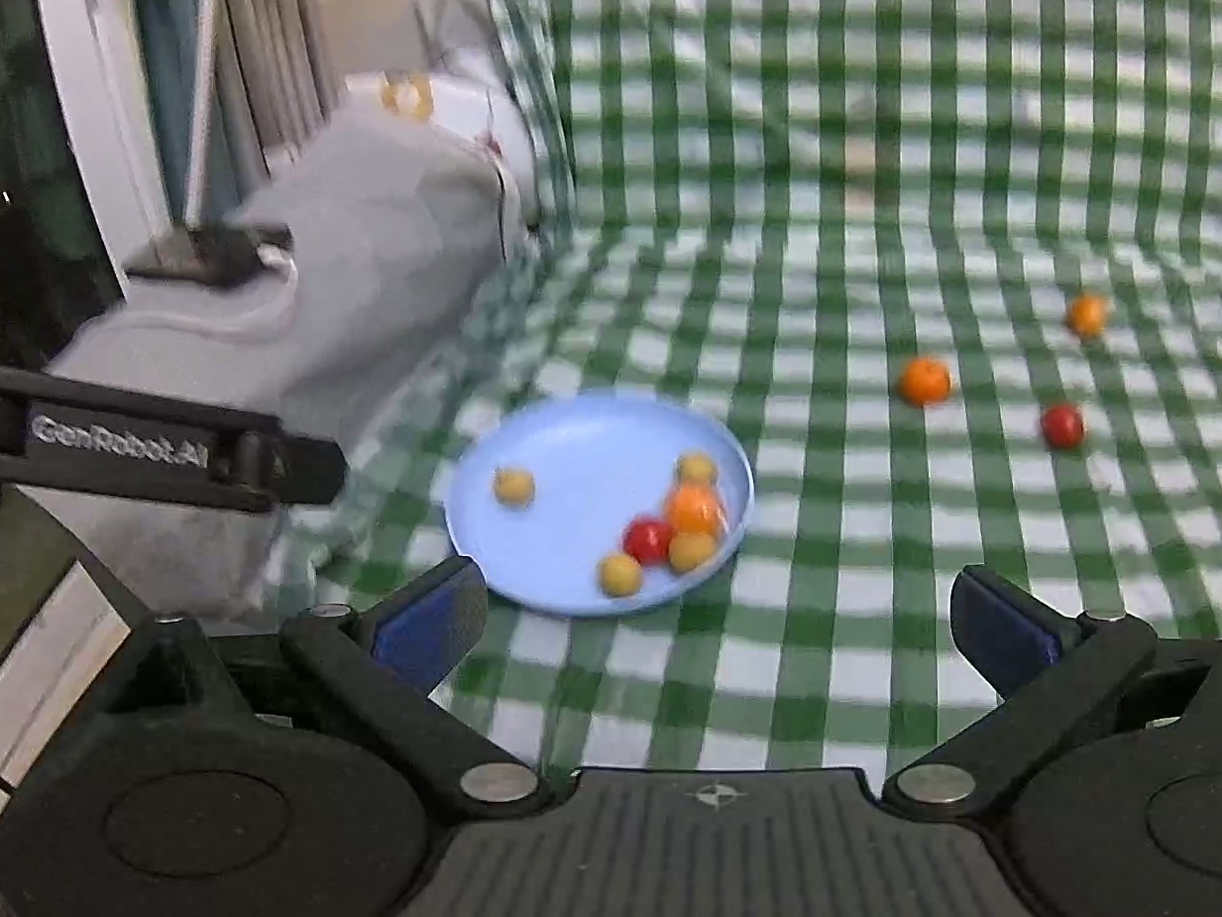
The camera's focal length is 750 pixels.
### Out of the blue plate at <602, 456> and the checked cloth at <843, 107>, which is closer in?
Looks like the blue plate.

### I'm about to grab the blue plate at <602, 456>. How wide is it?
7.8 in

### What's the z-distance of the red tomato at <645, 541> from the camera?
Depth: 17.1 in.

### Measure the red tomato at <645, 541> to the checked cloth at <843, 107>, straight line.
roughly 21.1 in

